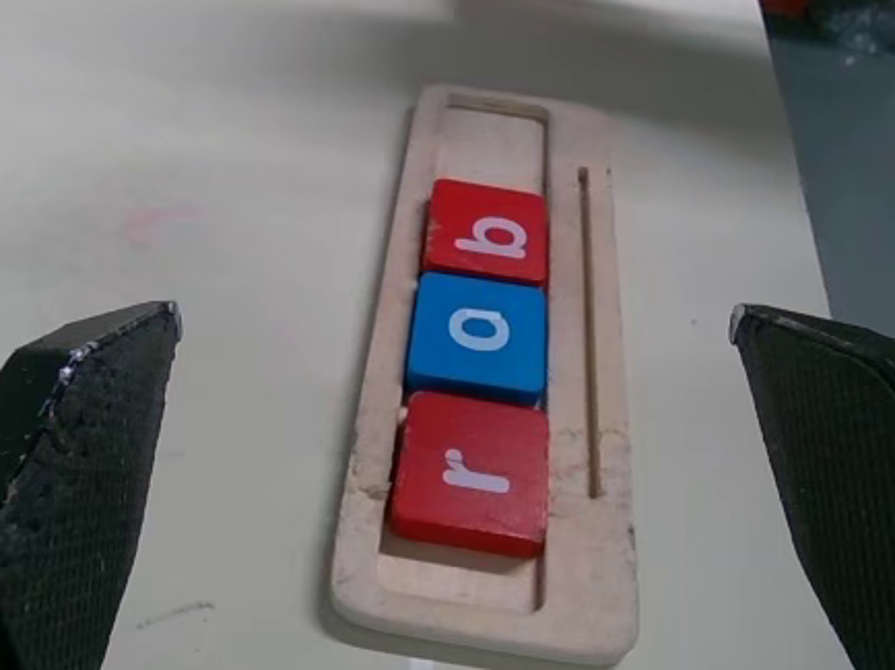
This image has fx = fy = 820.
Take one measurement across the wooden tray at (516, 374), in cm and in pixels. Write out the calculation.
Physical size: about 6.2 cm
Edges: (369, 353), (624, 391)
Size in pixels = sqrt((624 - 369)^2 + (391 - 353)^2) = 258 px
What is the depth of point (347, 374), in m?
0.198
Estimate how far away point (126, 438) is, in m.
0.085
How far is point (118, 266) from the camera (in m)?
0.214
